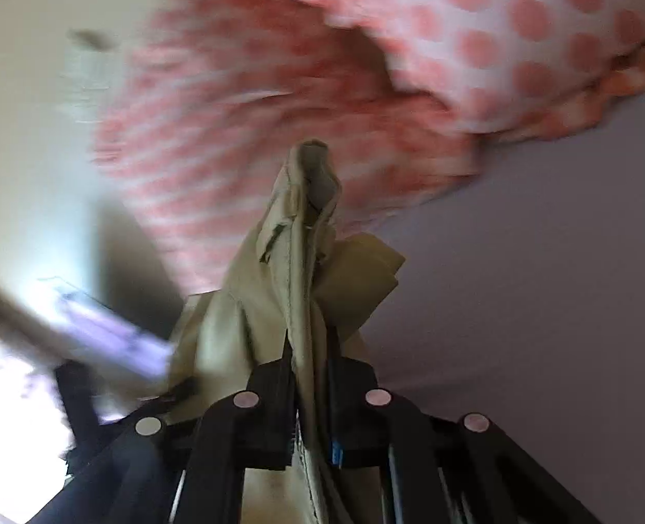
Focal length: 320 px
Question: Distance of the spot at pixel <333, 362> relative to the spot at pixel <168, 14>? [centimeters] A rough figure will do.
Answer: About 39 centimeters.

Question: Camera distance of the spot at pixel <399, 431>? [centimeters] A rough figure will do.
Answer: About 7 centimeters.

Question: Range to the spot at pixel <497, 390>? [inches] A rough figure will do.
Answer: About 5 inches.

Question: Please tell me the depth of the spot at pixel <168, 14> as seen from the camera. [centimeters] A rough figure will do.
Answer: About 25 centimeters.

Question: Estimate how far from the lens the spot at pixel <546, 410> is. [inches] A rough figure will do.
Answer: About 4 inches.

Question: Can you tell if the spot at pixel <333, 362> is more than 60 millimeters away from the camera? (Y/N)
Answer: Y.

